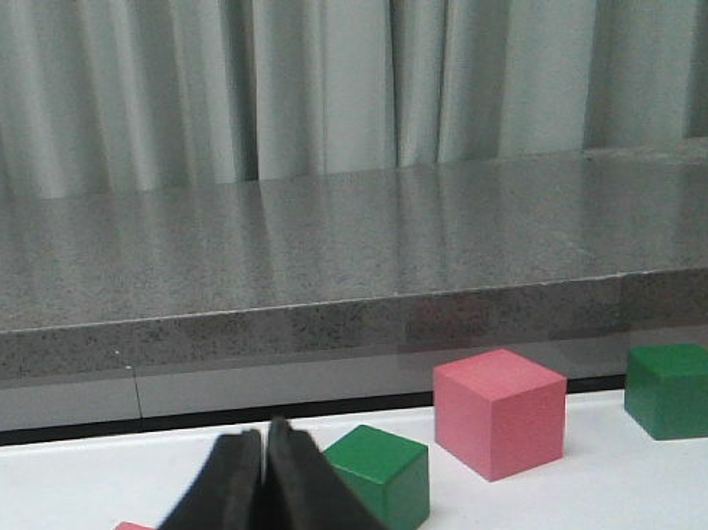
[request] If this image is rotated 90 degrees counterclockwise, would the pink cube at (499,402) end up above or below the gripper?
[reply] above
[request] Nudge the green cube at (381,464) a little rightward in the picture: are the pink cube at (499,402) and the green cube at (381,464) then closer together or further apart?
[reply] closer together
